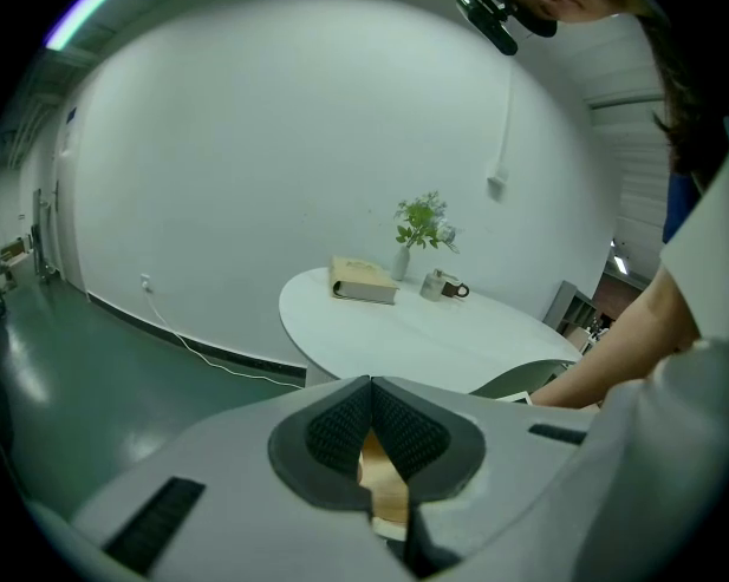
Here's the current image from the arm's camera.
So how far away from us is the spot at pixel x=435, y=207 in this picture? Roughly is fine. 47 cm.
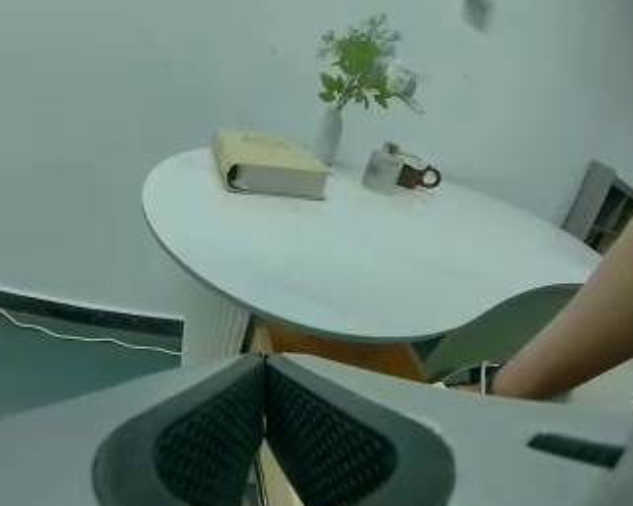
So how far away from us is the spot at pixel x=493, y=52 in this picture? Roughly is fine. 75 cm.
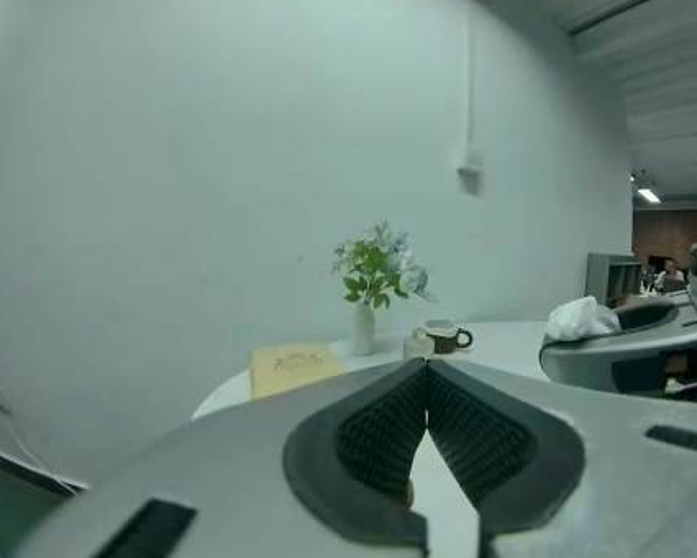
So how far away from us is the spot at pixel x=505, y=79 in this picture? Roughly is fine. 71 cm.
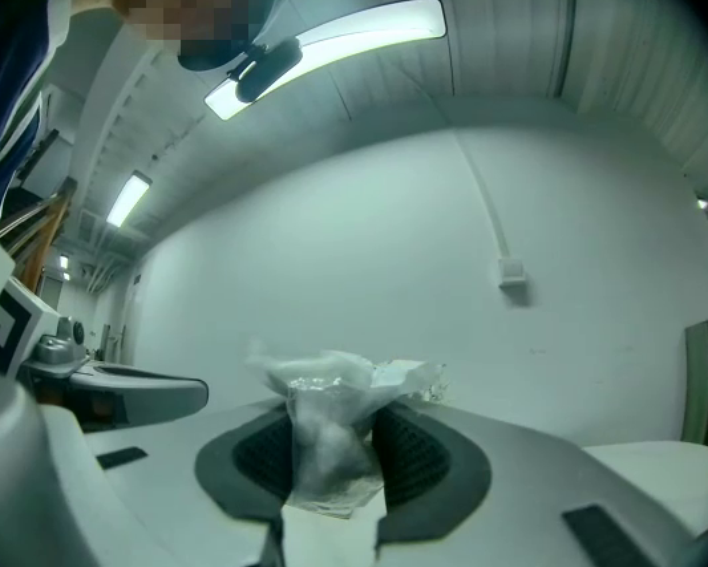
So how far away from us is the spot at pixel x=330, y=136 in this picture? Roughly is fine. 120 cm.
